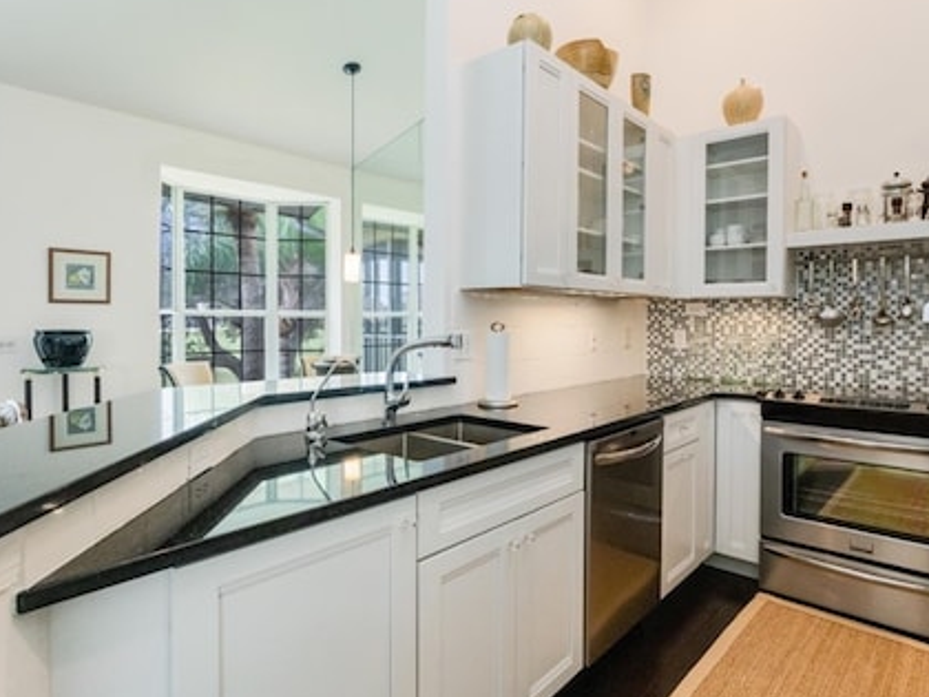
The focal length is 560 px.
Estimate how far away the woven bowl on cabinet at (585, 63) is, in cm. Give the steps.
Edge pixels: (558, 47), (612, 83)
Physical size ≈ 29.4 cm
Apparent size = √((612 - 558)² + (83 - 47)²) = 65 px
Depth = focal length · physical size / apparent size = 560 · 29.4 / 65 = 253.3 cm
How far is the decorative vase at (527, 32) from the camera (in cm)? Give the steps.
Edge pixels: (507, 34), (553, 34)
Physical size ≈ 19.0 cm
Apparent size = 553 - 507 = 46 px
Depth = focal length · physical size / apparent size = 560 · 19.0 / 46 = 231.3 cm
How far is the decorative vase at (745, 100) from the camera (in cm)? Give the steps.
Edge pixels: (741, 79), (741, 125)
Physical size ≈ 25.1 cm
Apparent size = 125 - 79 = 46 px
Depth = focal length · physical size / apparent size = 560 · 25.1 / 46 = 305.6 cm
